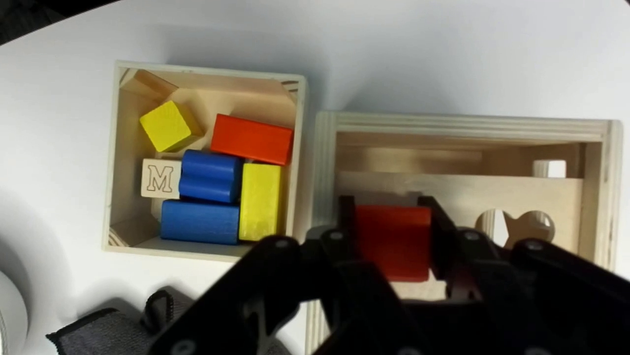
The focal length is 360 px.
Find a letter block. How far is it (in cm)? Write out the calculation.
Location: (161, 178)
Edge pixels: (159, 198), (162, 159)
Size in the image = √((162 - 159)² + (198 - 159)²) = 39 px
Physical size ≈ 3.0 cm
Depth = focal length · physical size / size in the image = 360 · 3.0 / 39 = 27.7 cm
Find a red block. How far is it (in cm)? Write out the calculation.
Location: (252, 139)
Edge pixels: (249, 159), (256, 122)
Size in the image = √((256 - 249)² + (159 - 122)²) = 38 px
Physical size ≈ 2.9 cm
Depth = focal length · physical size / size in the image = 360 · 2.9 / 38 = 27.5 cm
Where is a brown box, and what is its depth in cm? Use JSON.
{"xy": [206, 72], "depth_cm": 24.9}
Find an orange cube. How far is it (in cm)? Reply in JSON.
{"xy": [393, 244], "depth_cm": 14.3}
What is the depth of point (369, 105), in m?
0.306
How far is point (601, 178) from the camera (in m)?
0.165
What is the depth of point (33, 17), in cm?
105.1
